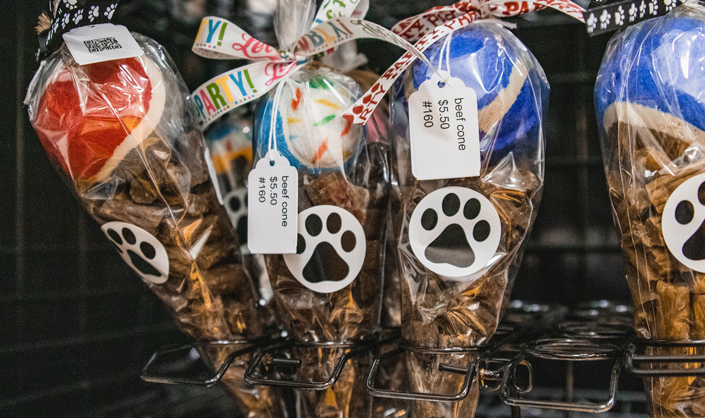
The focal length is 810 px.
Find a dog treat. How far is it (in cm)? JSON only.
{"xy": [151, 190], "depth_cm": 39.0}
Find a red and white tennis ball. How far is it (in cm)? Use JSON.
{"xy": [99, 114], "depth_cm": 37.9}
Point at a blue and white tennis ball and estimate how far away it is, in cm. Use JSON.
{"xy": [493, 84], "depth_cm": 36.4}
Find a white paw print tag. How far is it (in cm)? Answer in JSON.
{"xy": [454, 231], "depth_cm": 36.8}
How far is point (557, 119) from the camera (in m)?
0.485
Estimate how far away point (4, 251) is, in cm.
41.1
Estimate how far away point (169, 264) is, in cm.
40.2
